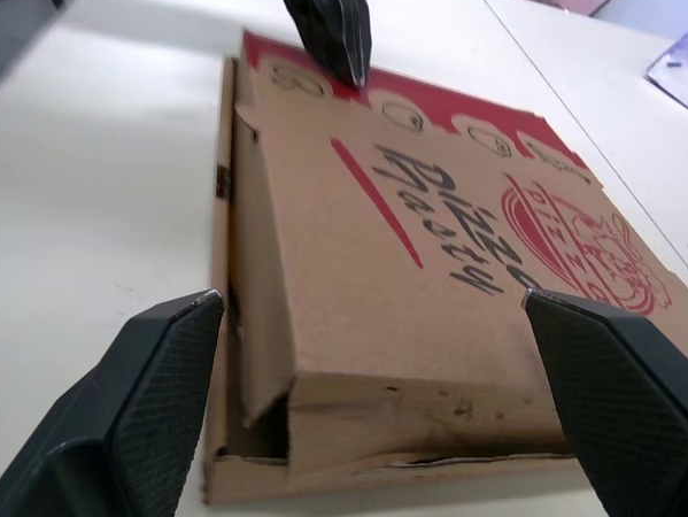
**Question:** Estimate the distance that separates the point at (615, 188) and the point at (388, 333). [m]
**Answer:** ~0.292 m

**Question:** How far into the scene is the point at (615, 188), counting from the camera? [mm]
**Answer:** ~321 mm

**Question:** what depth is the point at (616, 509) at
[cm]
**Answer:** ~7.2 cm

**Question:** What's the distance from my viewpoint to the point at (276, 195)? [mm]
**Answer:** ~129 mm

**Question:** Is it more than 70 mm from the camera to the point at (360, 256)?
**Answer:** yes

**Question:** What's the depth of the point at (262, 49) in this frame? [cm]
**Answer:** ~19.9 cm

